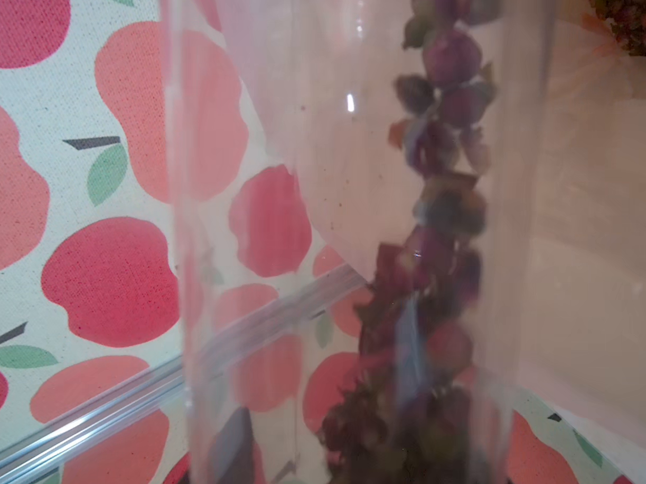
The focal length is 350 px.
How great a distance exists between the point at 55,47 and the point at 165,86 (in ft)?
0.29

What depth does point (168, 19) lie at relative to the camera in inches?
13.05

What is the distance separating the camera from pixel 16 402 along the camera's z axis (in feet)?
1.50

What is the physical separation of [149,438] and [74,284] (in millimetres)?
240

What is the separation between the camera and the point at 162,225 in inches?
17.45

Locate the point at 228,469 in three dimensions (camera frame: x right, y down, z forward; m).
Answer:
(-0.020, 0.045, 0.079)

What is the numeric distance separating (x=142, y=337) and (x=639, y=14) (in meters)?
0.59

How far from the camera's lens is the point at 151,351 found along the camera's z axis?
1.716ft

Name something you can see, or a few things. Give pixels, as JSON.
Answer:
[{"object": "jar", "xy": [311, 186]}]

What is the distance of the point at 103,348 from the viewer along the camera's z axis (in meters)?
0.48

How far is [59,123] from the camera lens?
1.127ft

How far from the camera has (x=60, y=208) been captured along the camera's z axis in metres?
0.38

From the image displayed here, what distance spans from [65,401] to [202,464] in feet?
1.77

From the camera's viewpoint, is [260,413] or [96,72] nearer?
[260,413]

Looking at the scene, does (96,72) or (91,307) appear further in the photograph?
(91,307)

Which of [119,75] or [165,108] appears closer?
[119,75]

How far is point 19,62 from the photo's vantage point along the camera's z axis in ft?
1.01

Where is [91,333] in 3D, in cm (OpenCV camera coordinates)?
(-28.4, 10.4, 46.3)
